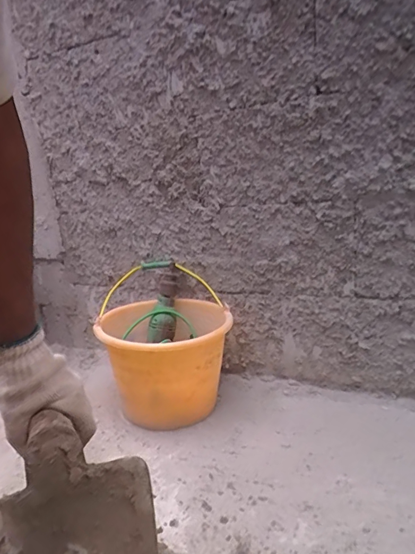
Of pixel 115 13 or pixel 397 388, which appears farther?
pixel 115 13

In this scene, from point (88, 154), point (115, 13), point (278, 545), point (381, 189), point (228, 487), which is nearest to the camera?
point (278, 545)

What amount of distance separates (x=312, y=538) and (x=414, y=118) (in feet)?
2.147

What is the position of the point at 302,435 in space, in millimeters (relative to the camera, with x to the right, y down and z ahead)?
(176, 294, 788)

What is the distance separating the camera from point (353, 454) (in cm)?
72.9

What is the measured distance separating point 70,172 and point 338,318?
75.2cm

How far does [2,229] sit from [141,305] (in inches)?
23.01

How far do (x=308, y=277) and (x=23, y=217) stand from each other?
0.602m

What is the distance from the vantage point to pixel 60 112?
107.5cm

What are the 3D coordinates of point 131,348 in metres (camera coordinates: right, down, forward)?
(-0.138, 0.131, 0.778)

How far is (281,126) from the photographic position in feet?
2.721

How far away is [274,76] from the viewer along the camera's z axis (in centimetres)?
82.9

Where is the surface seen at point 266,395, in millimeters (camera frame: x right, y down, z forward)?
(131, 263, 944)

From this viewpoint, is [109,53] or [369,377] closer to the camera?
[369,377]

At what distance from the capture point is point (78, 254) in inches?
45.52

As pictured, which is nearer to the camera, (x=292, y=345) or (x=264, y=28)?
(x=264, y=28)

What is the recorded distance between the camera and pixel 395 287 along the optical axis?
803 mm

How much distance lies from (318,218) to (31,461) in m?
0.645

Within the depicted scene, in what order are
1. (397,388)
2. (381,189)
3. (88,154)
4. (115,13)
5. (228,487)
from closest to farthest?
1. (228,487)
2. (381,189)
3. (397,388)
4. (115,13)
5. (88,154)

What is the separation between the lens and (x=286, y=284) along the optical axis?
2.955 feet

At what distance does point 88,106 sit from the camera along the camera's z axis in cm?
104.1

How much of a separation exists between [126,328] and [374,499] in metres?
0.598

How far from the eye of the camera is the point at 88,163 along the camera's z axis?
1074mm
